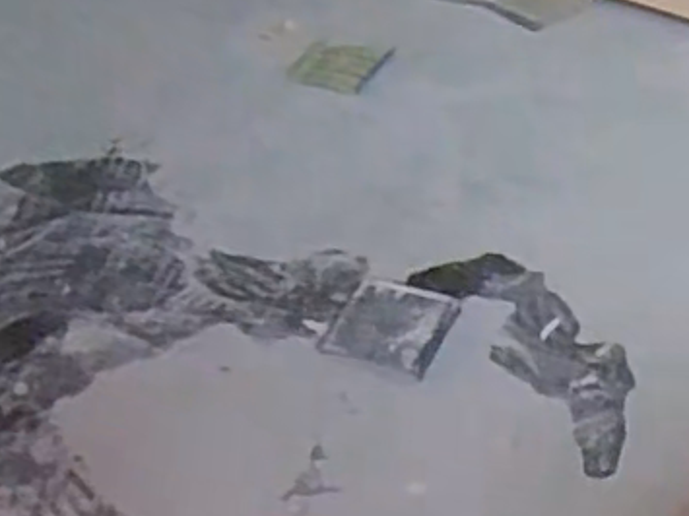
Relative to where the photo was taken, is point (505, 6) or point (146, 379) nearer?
point (146, 379)

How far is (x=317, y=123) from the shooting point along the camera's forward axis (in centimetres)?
145.5

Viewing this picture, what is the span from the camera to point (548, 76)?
1.442 m

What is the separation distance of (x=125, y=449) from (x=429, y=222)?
1.431 ft

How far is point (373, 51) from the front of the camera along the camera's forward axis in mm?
1575

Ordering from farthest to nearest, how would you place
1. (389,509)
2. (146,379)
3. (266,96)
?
1. (266,96)
2. (146,379)
3. (389,509)

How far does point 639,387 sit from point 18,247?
2.447 ft

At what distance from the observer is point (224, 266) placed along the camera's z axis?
1.282 meters

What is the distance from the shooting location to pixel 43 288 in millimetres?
1281

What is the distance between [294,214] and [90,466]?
0.399 meters

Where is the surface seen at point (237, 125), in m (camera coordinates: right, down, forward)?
(-0.140, -0.174, 1.464)

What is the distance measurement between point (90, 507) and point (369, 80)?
0.730 metres

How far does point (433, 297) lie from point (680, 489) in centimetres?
32.4

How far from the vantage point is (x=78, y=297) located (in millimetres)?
1251

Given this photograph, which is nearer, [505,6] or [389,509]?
[389,509]

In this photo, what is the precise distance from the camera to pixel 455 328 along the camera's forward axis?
1140 mm

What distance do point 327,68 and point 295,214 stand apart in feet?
1.027

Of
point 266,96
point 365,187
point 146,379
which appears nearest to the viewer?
point 146,379

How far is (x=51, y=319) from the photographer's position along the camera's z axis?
1.224 m

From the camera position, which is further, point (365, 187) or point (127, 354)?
point (365, 187)

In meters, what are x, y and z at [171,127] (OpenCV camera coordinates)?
(-0.228, -0.173, 1.480)

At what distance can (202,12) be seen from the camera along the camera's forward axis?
5.643 ft

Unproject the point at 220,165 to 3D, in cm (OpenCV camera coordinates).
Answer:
(-15.6, -11.6, 141.1)
